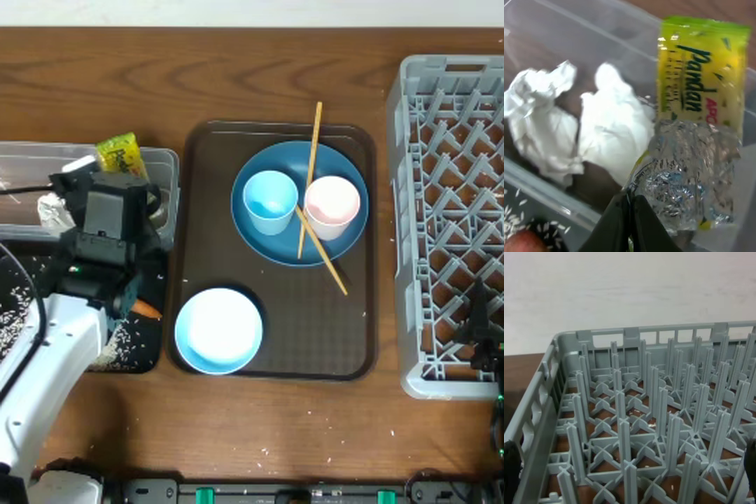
(1) what depth is point (555, 20) at
(in m) Round it.
Solution: about 0.20m
(2) Need depth of the yellow-green packet at (702, 98) from the camera. (in m) Round it.
Solution: about 0.14m
(3) For my depth test, please say which of point (638, 21) and point (525, 27) is the farther object.
Solution: point (525, 27)
(4) Is point (682, 47) nearer the camera than point (748, 92) is?
Solution: yep
(5) Which is farther out, point (695, 97) or point (519, 132)?
Solution: point (519, 132)
(6) Give the 3D distance separating the yellow-green packet at (702, 98) and point (519, 132). (in m) Round it.
Solution: about 0.14m
